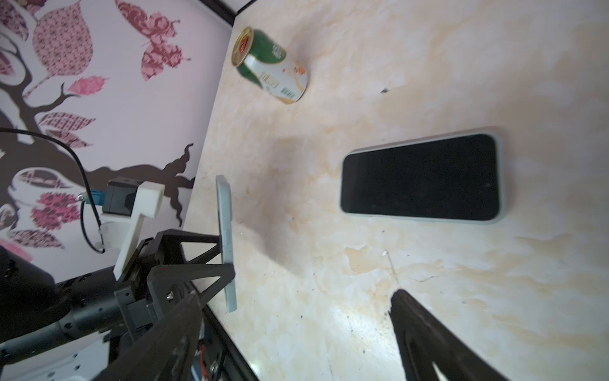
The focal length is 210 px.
Q: The phone at (x=434, y=179) and the can, which one is more close to the robot fingers?
A: The closer one is the phone.
